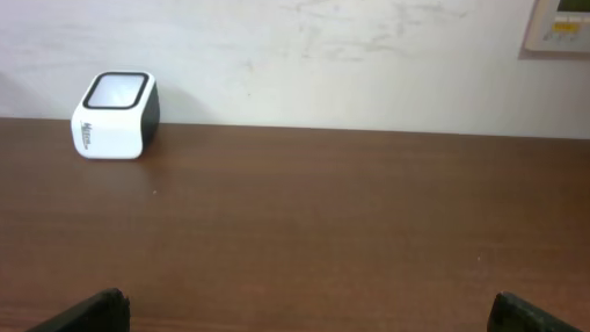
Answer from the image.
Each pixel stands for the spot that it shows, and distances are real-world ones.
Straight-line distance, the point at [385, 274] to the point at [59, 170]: 0.431 metres.
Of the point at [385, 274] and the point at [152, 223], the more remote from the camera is the point at [152, 223].
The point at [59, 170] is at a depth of 0.498 metres.
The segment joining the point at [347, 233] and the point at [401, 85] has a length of 0.314 metres.
